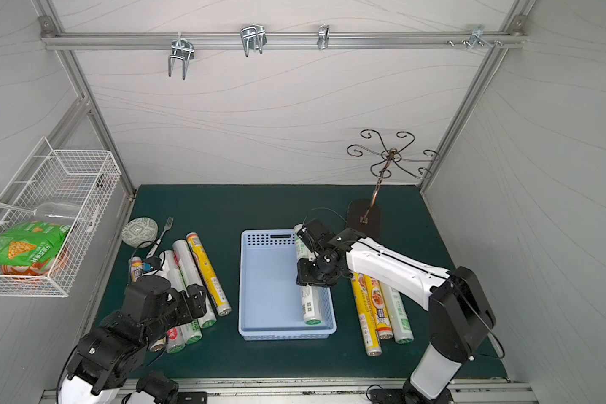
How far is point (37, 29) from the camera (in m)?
0.772
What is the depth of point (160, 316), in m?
0.521
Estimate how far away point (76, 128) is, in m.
0.865
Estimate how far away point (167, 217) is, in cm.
111.4
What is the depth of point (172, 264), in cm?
96.7
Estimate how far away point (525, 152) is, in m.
0.805
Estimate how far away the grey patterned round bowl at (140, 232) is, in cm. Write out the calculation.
Opposite edges: (124, 225), (155, 238)
Actual span ~ 11.0 cm
Span in pixels = sqrt((155 - 124)**2 + (238 - 225)**2) = 34 px
Focal length ~ 310 px
Distance = focal length * actual span / span in pixels = 310 * 11.0 / 34 = 100.3 cm
